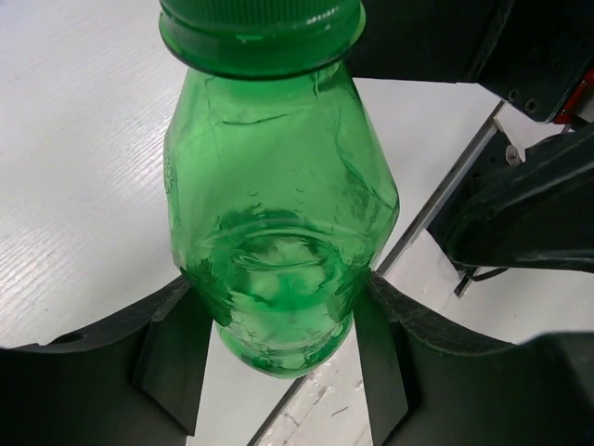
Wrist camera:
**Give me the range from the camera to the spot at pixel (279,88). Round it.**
~8 cm.

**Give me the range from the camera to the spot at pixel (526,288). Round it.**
~51 cm.

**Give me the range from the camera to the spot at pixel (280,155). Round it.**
~10 cm.

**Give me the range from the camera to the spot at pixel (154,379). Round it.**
~8 cm.

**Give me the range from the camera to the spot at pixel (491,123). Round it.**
~49 cm.

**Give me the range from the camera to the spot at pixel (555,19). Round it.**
~12 cm.

